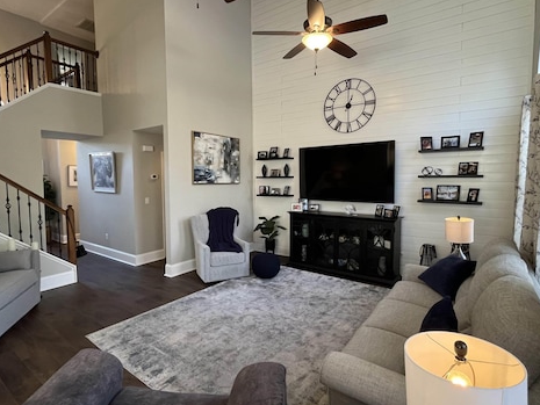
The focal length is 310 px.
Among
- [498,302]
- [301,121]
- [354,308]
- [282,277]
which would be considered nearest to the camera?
[498,302]

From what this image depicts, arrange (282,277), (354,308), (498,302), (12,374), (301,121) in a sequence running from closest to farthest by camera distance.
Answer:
(498,302) < (12,374) < (354,308) < (282,277) < (301,121)

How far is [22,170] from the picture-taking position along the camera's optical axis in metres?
4.69

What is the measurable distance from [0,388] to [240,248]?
122 inches

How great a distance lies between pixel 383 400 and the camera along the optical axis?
1.45 m

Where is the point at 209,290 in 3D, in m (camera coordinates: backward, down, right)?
(-4.11, 1.17, -0.81)

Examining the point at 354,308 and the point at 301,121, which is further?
the point at 301,121

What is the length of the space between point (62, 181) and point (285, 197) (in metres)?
5.36

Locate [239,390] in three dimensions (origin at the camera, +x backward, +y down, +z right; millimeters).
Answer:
(-1252, 752, -125)

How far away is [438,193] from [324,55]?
2860mm

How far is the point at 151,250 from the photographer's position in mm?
5533

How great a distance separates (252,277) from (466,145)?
3.48 meters

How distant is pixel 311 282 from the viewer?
14.6 ft

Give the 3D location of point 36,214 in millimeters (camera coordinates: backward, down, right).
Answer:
(-4971, 187, -3873)

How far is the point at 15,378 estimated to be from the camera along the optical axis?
2.31m

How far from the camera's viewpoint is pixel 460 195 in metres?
4.36

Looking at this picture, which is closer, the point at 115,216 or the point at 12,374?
the point at 12,374

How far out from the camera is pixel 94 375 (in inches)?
53.3

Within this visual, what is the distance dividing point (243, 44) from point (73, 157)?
4.85m

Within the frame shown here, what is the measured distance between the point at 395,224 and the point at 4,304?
15.3 feet

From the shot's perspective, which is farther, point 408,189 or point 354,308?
point 408,189

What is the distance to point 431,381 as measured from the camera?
2.58 feet

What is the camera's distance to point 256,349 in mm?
2707
